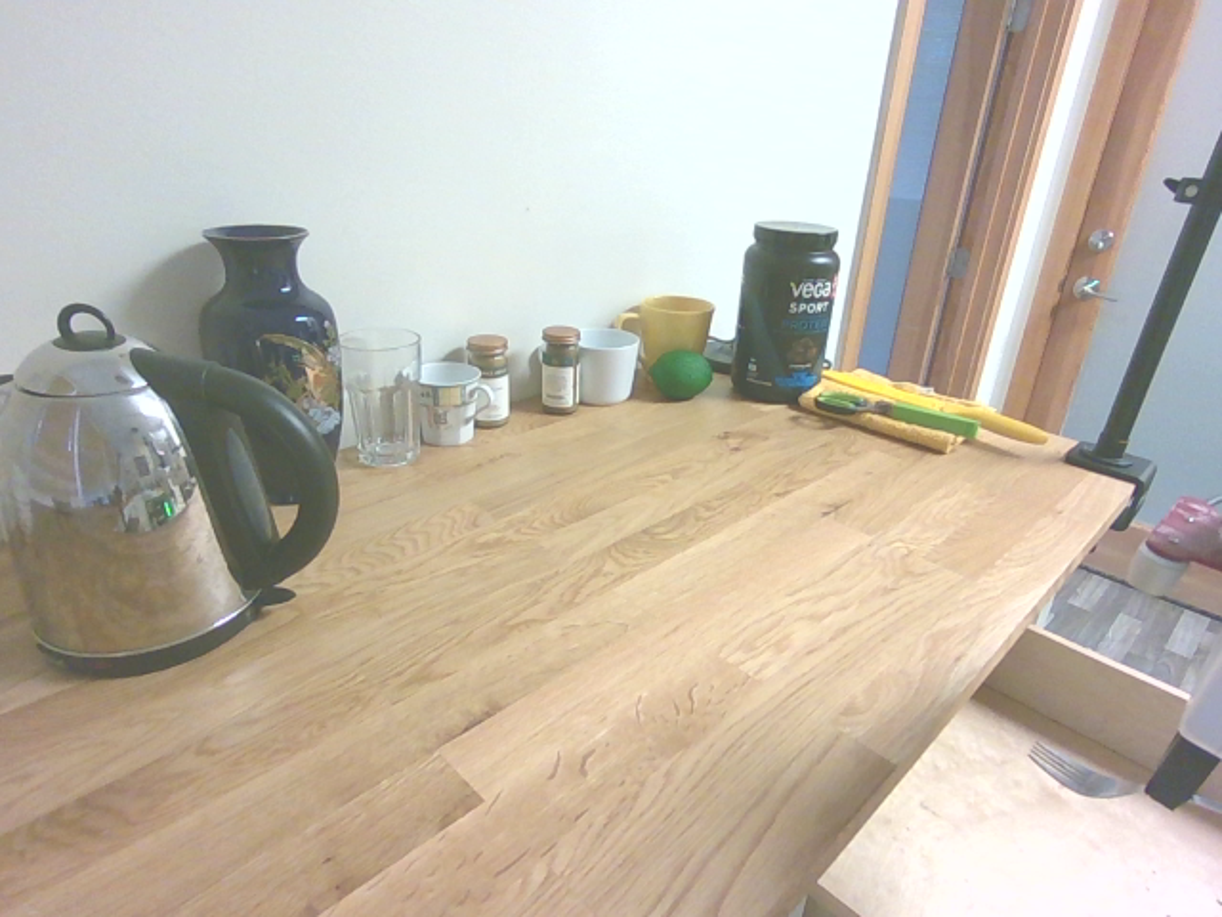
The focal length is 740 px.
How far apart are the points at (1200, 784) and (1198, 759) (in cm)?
1.8
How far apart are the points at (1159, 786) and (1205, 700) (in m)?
0.145
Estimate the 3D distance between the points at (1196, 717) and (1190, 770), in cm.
11.9
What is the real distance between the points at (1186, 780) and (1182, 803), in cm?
1.9
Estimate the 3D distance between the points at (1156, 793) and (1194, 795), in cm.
2.1
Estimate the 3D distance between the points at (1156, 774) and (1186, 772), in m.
0.018
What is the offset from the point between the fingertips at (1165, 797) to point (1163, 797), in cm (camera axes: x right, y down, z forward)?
-0.6, -0.3, -0.6
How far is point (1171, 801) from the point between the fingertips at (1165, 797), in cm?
1.0
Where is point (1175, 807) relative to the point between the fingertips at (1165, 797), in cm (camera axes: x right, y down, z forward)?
-0.1, 0.2, -0.9
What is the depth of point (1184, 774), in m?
0.455
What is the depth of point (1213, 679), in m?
0.365
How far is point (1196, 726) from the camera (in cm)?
37.0
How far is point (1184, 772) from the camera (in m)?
0.454
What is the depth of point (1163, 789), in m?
0.468
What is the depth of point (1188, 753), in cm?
44.9
